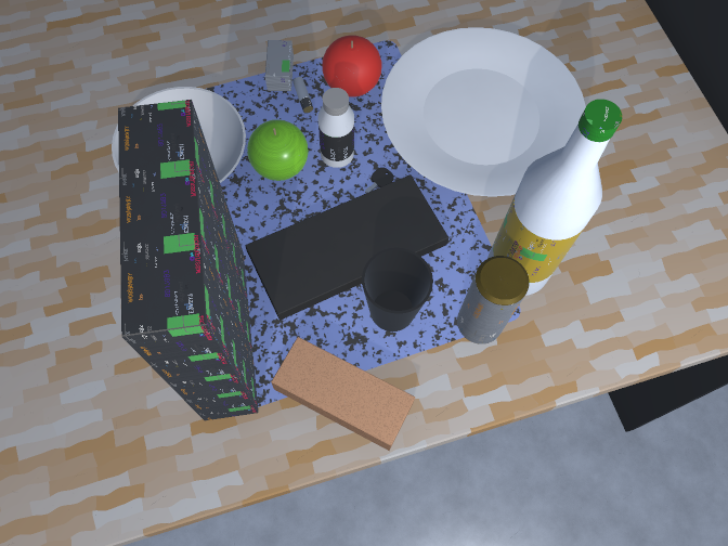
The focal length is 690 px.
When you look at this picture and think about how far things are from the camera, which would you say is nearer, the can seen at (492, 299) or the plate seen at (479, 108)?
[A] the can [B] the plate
A
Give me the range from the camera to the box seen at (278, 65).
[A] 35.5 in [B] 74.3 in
A
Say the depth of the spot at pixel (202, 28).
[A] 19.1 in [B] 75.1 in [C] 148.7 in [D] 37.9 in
D
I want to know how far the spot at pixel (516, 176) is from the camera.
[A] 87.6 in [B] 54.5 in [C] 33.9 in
C
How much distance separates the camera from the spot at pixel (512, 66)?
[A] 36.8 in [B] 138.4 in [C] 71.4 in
A
